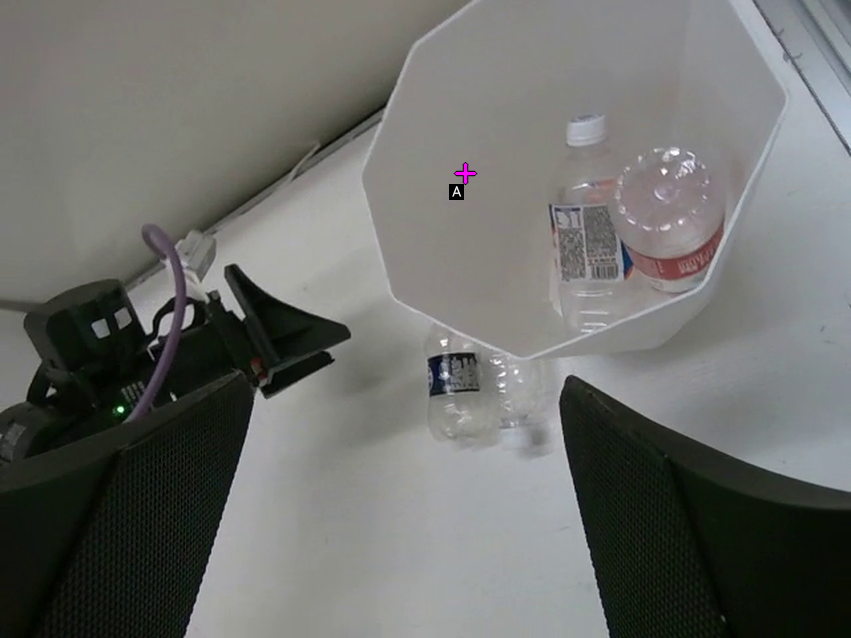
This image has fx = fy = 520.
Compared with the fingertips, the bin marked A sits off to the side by 34 mm to the right.
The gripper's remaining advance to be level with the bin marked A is 245 mm.
